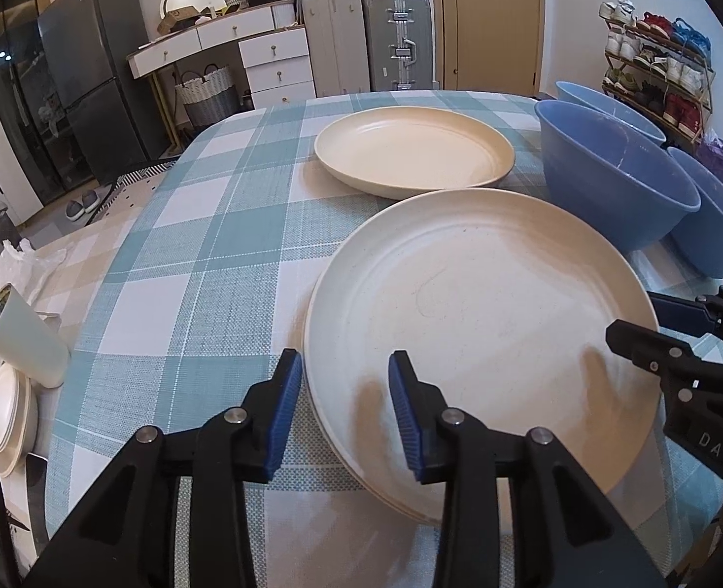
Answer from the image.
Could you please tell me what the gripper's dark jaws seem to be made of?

They seem to be made of plastic.

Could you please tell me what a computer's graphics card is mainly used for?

Rendering images and video

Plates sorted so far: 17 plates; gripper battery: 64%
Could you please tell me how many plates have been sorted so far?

17 plates

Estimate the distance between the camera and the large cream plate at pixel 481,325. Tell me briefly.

Around 8 in.

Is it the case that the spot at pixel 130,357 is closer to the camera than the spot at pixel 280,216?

Yes.

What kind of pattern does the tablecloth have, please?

A checked pattern

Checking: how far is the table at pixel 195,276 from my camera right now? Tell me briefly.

Roughly 10 in from the viewpoint.

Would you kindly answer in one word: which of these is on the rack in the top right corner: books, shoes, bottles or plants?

Shoes

